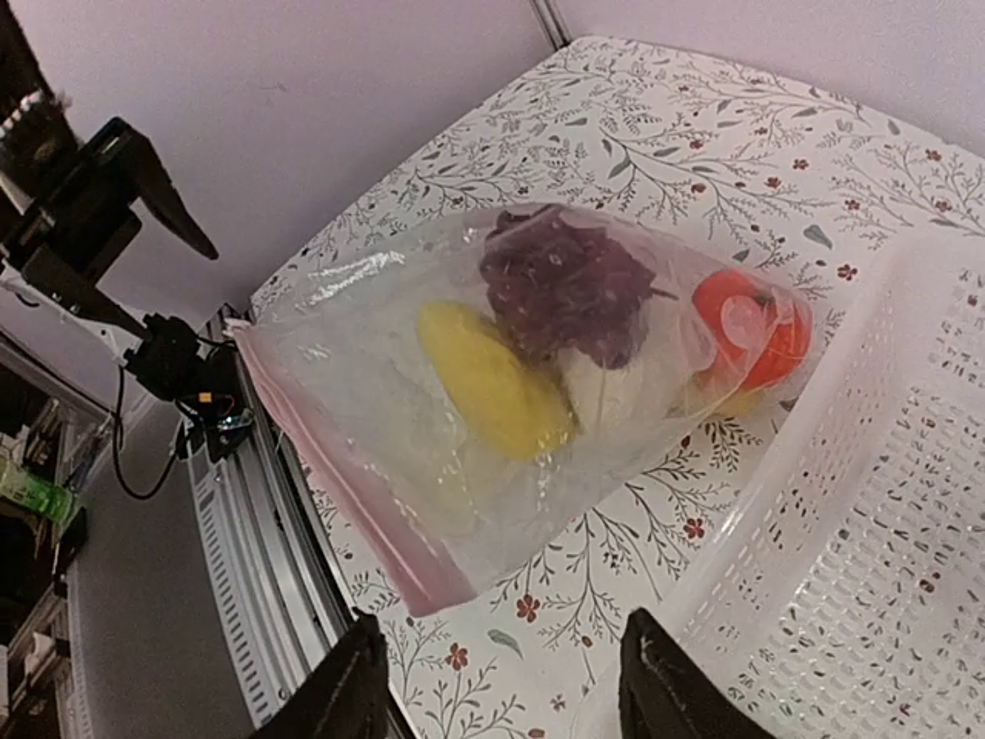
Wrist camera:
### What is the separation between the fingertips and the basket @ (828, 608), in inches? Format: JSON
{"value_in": 10.3}

